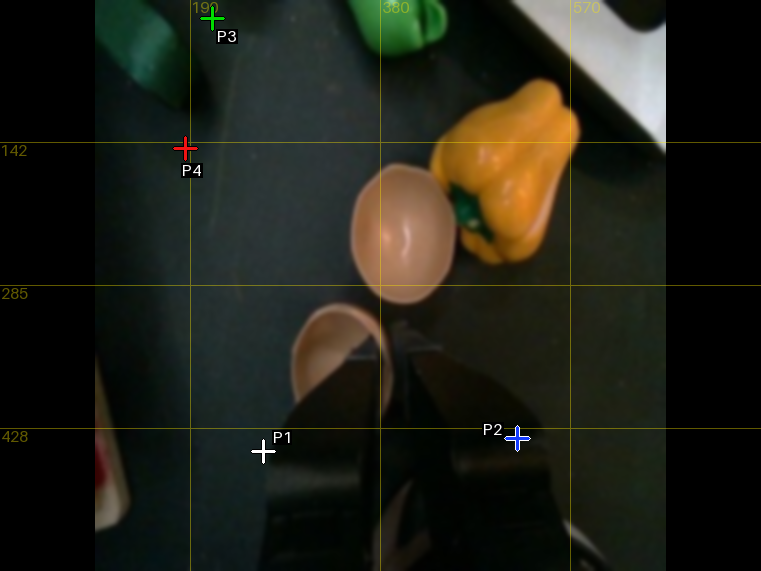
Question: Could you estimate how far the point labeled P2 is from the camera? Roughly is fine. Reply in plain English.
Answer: The point labeled P2 is at a depth of 72 mm.

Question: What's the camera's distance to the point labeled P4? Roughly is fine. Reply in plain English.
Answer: Looking through the camera, the point labeled P4 is about 158 mm away.

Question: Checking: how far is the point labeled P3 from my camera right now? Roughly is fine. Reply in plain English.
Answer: The point labeled P3 lies at roughly 154 mm from the camera.

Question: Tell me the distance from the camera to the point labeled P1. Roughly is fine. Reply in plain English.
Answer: The point labeled P1 has a depth from the camera of 171 mm.

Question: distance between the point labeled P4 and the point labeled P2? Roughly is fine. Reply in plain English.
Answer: The Euclidean distance from the point labeled P4 to the point labeled P2 measures 162 mm.

